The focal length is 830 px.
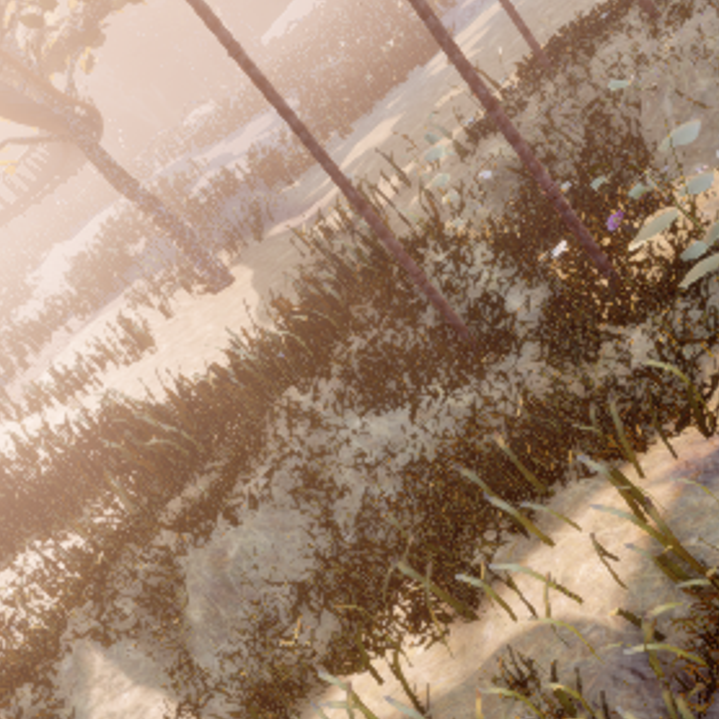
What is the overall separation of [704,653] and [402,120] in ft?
76.8

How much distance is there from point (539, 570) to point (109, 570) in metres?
7.36

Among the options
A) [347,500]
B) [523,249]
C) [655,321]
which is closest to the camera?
[655,321]

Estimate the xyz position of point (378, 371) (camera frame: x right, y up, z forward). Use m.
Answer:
(0.23, -0.28, 13.60)

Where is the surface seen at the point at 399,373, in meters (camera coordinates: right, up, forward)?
(0.55, -0.33, 13.51)

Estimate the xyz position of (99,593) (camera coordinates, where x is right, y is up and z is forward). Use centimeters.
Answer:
(-420, -379, 1248)

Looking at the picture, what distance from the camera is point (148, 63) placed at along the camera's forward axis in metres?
64.3

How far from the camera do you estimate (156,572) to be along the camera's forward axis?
1248 centimetres

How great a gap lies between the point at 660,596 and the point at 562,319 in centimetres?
578

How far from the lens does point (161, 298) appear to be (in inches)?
1111

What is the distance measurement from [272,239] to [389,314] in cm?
1346

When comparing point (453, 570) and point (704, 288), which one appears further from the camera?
point (704, 288)

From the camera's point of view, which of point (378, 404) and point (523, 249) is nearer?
point (378, 404)

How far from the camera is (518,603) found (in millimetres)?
8603

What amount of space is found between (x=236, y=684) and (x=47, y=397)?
54.7 ft

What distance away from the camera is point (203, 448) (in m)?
15.2

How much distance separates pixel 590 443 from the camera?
9.59 meters

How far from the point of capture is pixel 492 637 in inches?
335

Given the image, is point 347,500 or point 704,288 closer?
point 704,288

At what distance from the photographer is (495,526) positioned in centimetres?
924

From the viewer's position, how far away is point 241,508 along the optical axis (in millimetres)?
12480

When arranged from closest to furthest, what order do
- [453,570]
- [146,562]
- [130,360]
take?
[453,570] < [146,562] < [130,360]

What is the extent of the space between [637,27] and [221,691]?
1441cm
